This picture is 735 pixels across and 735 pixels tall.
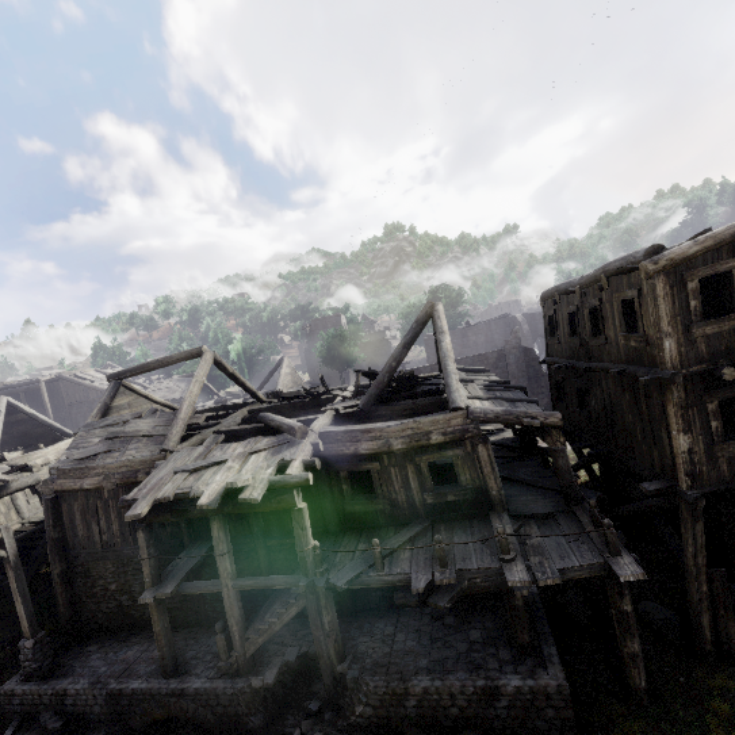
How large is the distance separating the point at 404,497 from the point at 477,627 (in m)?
3.81

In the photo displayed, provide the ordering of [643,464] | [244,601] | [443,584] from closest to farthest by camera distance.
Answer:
[443,584] < [643,464] < [244,601]

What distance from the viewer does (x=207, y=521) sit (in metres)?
13.4

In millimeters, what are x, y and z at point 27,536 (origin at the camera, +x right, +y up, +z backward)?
(-15087, -7541, -18179)

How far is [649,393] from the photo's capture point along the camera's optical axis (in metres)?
11.4

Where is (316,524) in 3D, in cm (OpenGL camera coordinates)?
(-159, -480, -1288)

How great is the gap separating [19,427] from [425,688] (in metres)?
27.2

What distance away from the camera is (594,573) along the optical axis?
31.5 ft

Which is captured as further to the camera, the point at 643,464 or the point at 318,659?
the point at 643,464

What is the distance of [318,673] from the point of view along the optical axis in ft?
37.3

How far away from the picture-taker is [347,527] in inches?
502

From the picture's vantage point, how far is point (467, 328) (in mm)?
52220

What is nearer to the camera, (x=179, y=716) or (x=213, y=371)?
(x=179, y=716)

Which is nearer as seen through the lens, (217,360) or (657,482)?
(657,482)

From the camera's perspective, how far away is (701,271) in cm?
1034

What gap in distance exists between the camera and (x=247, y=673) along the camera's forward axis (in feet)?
36.3

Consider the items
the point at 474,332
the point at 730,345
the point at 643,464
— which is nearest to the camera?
the point at 730,345

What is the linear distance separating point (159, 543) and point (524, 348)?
27.3 m

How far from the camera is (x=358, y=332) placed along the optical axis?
64166 millimetres

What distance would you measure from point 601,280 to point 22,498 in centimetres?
2668

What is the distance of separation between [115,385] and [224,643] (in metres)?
12.0

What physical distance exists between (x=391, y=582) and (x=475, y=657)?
107 inches

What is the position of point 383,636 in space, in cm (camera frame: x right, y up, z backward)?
(42, -746, -1164)
